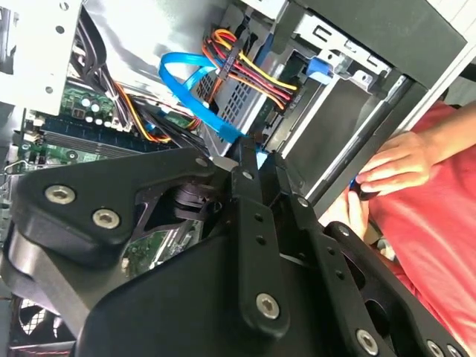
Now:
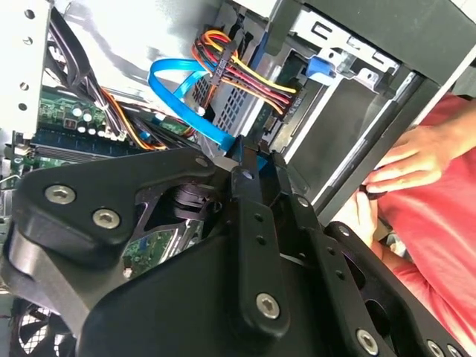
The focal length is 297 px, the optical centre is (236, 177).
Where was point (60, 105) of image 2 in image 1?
[70, 95]
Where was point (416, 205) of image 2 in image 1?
[403, 209]
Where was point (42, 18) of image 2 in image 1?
[74, 11]
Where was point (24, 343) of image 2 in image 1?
[24, 324]
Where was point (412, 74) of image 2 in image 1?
[403, 78]
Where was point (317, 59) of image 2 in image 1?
[317, 60]
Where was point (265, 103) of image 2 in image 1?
[268, 98]
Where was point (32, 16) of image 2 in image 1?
[66, 8]
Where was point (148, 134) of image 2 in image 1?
[153, 126]
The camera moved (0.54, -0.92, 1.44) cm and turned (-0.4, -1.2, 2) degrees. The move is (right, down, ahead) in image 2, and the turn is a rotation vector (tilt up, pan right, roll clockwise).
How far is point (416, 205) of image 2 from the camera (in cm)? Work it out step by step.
Same point in image 1: (403, 209)
Lens distortion: small
Corrected for the turn = (403, 209) rotated by (0.4, 1.2, -2) degrees = (412, 201)
Parallax in x = 412 − 416 = -4 px, too small to triangulate
Depth by eye ≈ 69.6 cm
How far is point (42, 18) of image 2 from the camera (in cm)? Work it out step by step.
Same point in image 1: (74, 11)
Lens distortion: small
Corrected for the turn = (74, 11) rotated by (0.4, 1.2, -2) degrees = (76, 16)
Parallax in x = 76 − 42 = 34 px
Pixels from centre = 76 − 236 = -160 px
Depth = (focal length × move right − pixels from centre × move ahead) ÷ parallax = (297 × 0.54 − (-160) × 1.44) ÷ 34 = (160.38 − (-230.4)) ÷ 34 = 390.78 ÷ 34 = 11.5 cm
